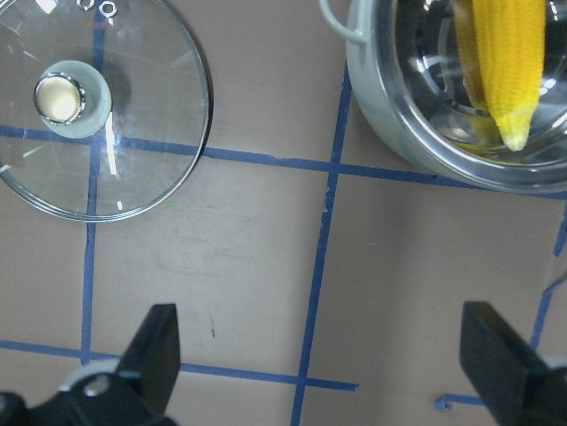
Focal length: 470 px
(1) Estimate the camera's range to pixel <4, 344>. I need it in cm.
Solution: around 51.6 cm
